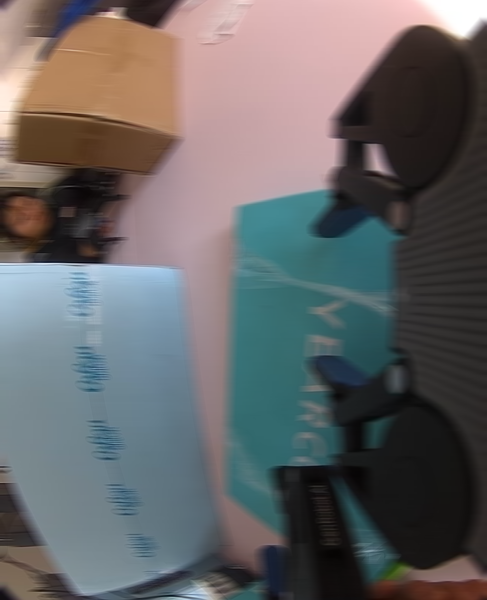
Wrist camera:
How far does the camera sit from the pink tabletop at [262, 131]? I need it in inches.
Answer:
9.9 in
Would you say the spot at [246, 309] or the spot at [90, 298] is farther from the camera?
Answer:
The spot at [90, 298]
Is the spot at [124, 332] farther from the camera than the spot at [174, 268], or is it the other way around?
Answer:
The spot at [174, 268]
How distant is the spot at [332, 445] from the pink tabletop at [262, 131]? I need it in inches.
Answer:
11.2 in
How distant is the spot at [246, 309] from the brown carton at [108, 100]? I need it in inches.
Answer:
15.3 in
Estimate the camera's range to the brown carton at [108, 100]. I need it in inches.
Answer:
12.0 in
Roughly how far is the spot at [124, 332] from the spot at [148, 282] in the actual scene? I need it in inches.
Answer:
2.8 in
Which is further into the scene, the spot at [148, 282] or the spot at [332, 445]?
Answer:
The spot at [148, 282]
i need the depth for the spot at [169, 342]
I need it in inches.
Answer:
13.4 in
